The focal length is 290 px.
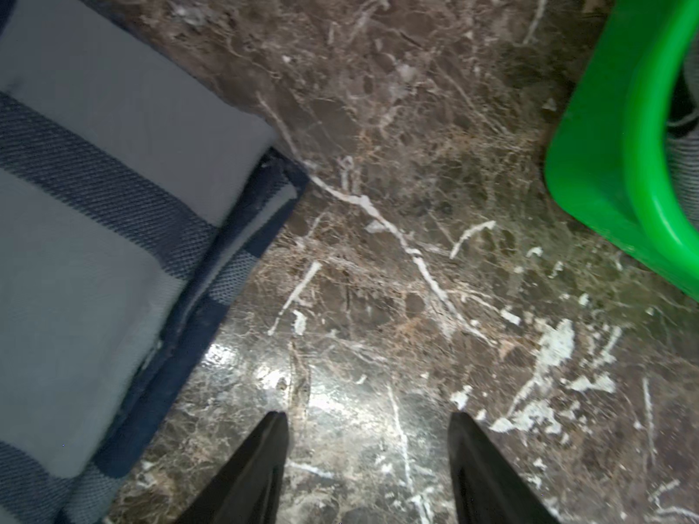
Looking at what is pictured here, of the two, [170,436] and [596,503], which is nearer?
[170,436]

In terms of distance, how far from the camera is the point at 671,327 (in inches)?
9.60

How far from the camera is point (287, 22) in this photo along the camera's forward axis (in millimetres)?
181

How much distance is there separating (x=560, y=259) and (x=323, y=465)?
23.2 centimetres

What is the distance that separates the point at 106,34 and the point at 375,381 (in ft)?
0.791

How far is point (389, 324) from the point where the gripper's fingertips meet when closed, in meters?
0.116

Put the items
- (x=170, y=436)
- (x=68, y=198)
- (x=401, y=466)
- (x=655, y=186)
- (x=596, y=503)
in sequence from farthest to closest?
(x=596, y=503) → (x=401, y=466) → (x=170, y=436) → (x=68, y=198) → (x=655, y=186)

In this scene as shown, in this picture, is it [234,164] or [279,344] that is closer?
[234,164]

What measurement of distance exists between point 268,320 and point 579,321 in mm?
245

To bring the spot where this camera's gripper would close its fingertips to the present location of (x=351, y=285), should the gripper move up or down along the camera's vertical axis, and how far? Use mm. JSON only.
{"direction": "up", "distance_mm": 35}

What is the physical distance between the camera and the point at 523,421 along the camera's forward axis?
23.2cm

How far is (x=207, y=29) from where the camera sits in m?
0.177

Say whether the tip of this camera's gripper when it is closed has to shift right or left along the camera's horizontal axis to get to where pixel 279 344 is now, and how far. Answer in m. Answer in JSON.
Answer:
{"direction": "left", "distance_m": 0.053}

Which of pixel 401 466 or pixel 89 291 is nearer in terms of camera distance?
pixel 89 291

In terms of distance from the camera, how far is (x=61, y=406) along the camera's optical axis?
0.521ft

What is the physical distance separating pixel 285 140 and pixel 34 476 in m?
0.218

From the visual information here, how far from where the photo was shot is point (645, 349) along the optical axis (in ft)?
0.795

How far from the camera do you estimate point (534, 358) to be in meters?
0.228

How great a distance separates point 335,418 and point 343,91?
0.208 meters

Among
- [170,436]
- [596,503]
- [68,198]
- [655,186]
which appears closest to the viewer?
[655,186]

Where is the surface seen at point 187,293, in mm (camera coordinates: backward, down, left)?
(-161, 16, 85)

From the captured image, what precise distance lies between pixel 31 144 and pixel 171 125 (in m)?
0.063

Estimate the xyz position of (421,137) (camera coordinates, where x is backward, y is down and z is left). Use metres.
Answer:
(-0.199, -0.080, -0.050)

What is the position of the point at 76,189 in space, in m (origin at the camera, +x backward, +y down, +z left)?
(-0.151, -0.033, 0.132)

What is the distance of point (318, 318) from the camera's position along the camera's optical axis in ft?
0.661

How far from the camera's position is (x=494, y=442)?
23.1 cm

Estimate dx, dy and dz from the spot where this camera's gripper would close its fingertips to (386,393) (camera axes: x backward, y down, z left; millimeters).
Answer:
(-118, 40, -21)
